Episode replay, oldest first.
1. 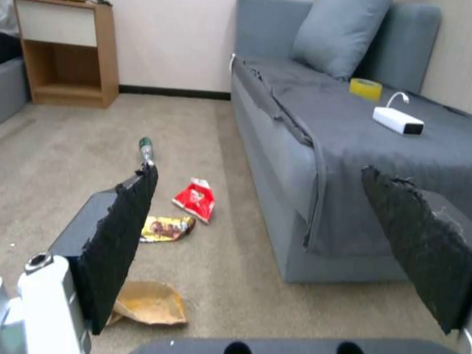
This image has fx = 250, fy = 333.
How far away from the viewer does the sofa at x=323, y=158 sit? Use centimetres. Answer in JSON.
{"result_cm": 50.7}
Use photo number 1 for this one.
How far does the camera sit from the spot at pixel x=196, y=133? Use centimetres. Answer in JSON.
{"result_cm": 142.8}
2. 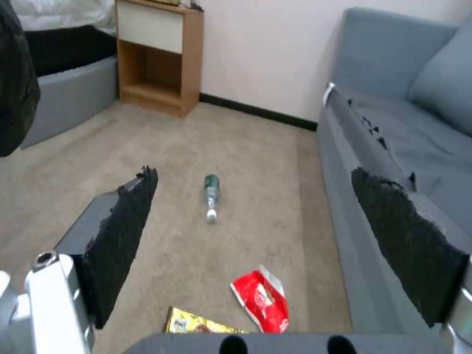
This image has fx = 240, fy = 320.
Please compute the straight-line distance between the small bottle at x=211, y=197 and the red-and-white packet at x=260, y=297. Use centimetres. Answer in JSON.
{"result_cm": 33.5}
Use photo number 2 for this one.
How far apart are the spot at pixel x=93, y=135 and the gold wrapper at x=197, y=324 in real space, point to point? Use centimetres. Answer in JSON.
{"result_cm": 89.5}
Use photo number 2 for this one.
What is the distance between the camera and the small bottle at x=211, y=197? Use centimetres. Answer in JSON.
{"result_cm": 83.5}
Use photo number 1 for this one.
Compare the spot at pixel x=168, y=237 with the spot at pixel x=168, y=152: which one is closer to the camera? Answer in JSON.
{"result": "spot at pixel x=168, y=237"}
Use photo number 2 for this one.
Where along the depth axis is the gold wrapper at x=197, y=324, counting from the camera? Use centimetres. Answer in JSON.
{"result_cm": 53.3}
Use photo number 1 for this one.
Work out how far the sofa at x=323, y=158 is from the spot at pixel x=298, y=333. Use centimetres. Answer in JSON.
{"result_cm": 31.5}
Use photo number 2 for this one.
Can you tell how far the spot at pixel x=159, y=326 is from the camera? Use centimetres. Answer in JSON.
{"result_cm": 53.4}
